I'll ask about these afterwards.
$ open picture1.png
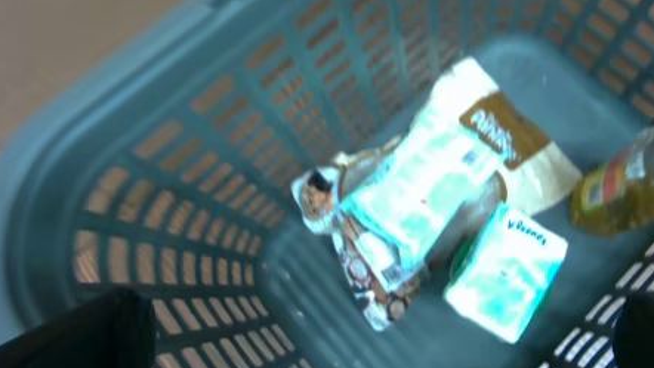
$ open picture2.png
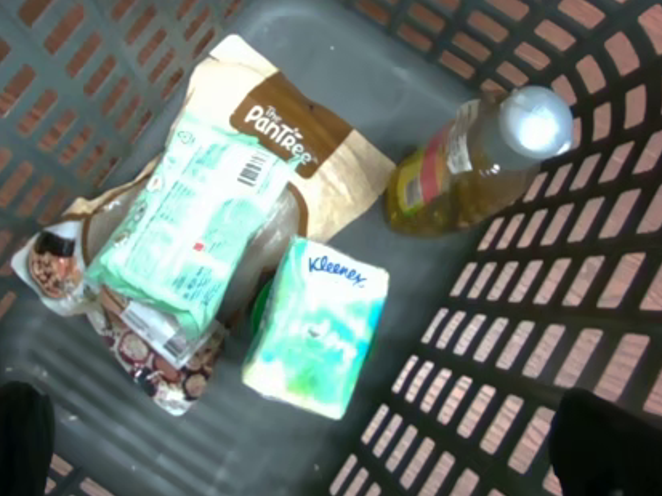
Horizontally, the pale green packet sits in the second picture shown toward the left.
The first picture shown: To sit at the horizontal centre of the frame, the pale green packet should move left.
